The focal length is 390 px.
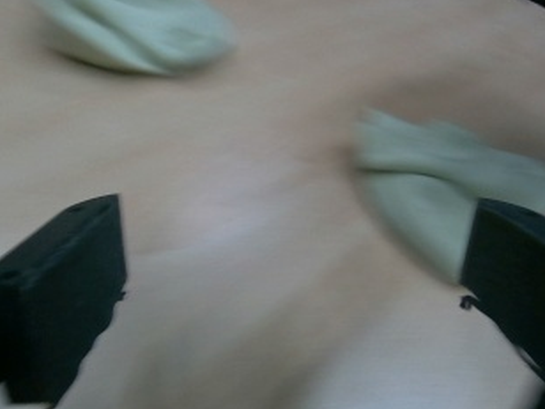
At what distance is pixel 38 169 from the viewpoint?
0.145m

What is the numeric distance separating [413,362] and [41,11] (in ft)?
0.818

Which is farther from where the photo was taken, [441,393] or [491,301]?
[441,393]

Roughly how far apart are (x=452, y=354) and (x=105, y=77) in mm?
194

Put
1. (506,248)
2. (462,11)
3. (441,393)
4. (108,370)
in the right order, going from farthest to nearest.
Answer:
(462,11)
(441,393)
(108,370)
(506,248)

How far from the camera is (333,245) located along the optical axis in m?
0.159

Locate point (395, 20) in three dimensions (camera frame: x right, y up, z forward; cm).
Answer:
(10.0, 15.0, 31.4)

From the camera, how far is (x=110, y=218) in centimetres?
8.2

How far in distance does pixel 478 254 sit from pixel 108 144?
5.61 inches

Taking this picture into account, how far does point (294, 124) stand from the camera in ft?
0.655

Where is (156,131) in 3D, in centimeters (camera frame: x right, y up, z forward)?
(-5.3, 3.3, 17.3)

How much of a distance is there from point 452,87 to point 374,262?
0.171m

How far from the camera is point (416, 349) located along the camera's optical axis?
13.9cm

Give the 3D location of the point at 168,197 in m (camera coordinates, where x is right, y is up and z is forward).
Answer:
(-0.042, 0.003, 0.152)

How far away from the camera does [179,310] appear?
0.126 m

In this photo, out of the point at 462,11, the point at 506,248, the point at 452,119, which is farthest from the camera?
the point at 462,11

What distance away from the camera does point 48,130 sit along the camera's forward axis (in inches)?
6.20

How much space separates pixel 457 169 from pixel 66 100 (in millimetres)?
186

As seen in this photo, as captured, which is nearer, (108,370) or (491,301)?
(491,301)

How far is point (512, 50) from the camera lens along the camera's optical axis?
337mm

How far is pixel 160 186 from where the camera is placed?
0.507ft
